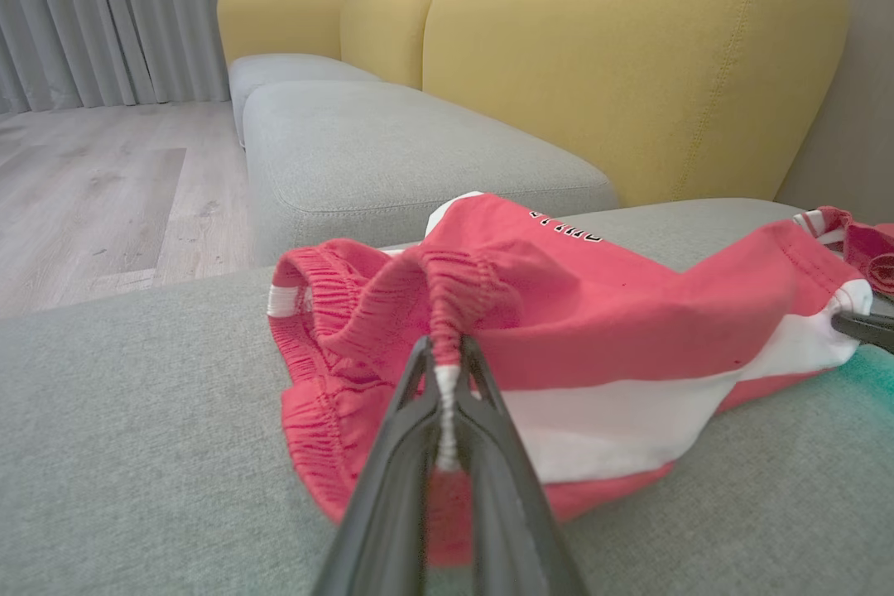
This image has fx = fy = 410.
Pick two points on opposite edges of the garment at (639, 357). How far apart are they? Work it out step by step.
True size ≈ 29.1 cm
Opposite edges: (284, 356), (847, 358)
Size in the image = sqrt((847 - 284)^2 + (358 - 356)^2) = 563 px
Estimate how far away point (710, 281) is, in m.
0.208
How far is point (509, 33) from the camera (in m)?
0.930
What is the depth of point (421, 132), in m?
0.695
